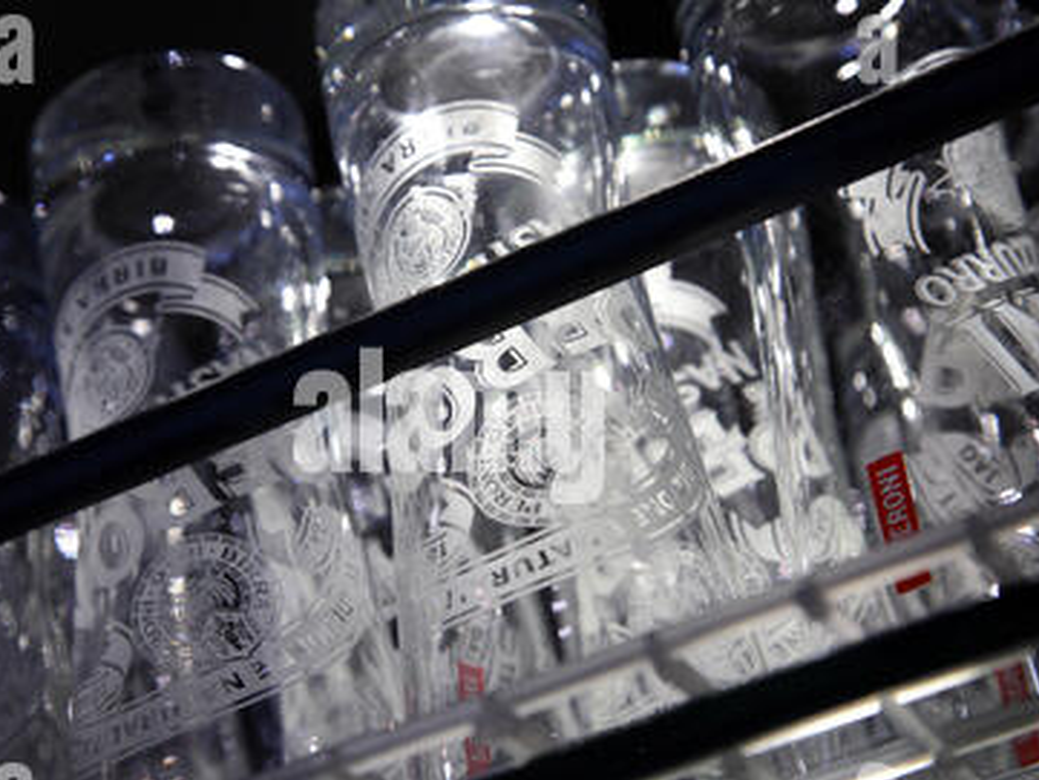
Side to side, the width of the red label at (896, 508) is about 0.8 cm.
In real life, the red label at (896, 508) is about 2.9 cm long.
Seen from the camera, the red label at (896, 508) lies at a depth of 58.4 cm.
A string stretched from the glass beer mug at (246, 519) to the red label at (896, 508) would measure 14.5 cm.
